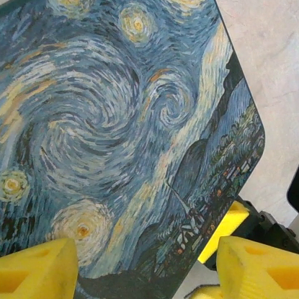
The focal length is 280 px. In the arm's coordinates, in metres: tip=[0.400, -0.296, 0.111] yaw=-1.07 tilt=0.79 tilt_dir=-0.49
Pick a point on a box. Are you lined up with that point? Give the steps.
Box: at (84, 115)
Spot straight below the gripper: (119, 238)
Error right in the image ≈ -0.014 m
Error up in the image ≈ 0.045 m
Image right, in the arm's axes = (cos(yaw), sin(yaw)) = (cos(-1.07), sin(-1.07)) = (0.480, -0.877)
Image up, in the arm's axes = (-sin(yaw), cos(yaw)) = (0.877, 0.480)
Move = error right * image right + error up * image up = -0.014 * (0.480, -0.877) + 0.045 * (0.877, 0.480) = (0.033, 0.034) m
Target = tip + move = (0.400, -0.296) + (0.033, 0.034) = (0.433, -0.262) m
Length of the move = sqrt(0.033^2 + 0.034^2) = 0.047 m
Lined up (within 0.02 m)? 0.047 >= 0.02, so no
